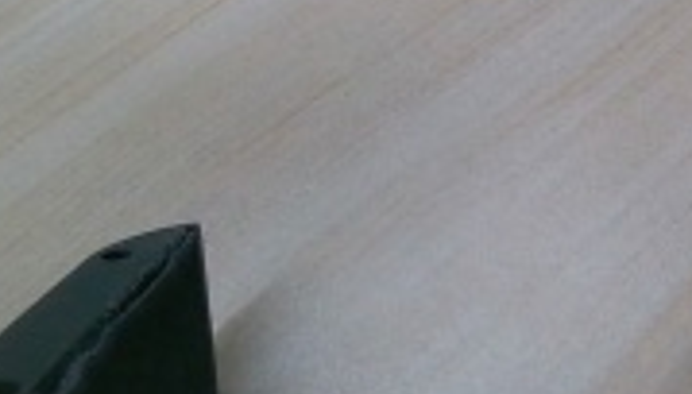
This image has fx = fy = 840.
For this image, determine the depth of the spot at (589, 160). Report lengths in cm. 11.7 cm
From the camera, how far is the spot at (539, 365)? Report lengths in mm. 103 mm
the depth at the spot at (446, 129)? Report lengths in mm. 122 mm
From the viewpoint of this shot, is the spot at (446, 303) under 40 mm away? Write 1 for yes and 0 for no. 0
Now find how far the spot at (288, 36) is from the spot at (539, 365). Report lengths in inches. 2.5 in
